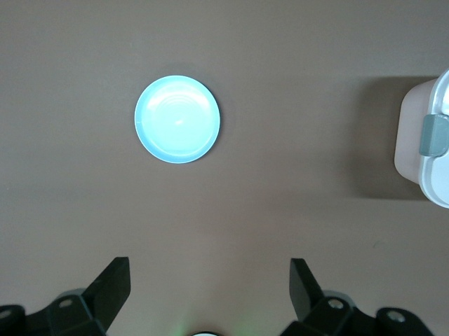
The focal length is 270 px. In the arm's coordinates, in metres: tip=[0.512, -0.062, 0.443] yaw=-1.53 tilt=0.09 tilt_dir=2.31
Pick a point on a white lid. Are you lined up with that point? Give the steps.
White lid: pixel (433, 169)
Where the gripper would land: (236, 169)
Gap right in the image ≈ 0.318 m
Gap up in the image ≈ 0.018 m
Image right, in the arm's axes = (cos(yaw), sin(yaw)) = (cos(-1.53), sin(-1.53)) = (0.041, -0.999)
Image up, in the arm's axes = (-sin(yaw), cos(yaw)) = (0.999, 0.041)
Move = gap right · image right + gap up · image up = 0.318 · (0.041, -0.999) + 0.018 · (0.999, 0.041) = (0.031, -0.317) m
Goal = tip + move = (0.512, -0.062) + (0.031, -0.317) = (0.543, -0.379) m
Length of the move = √(0.031² + (-0.317)²) = 0.319 m
Lined up (within 0.02 m)? 0.319 ≥ 0.02, so no
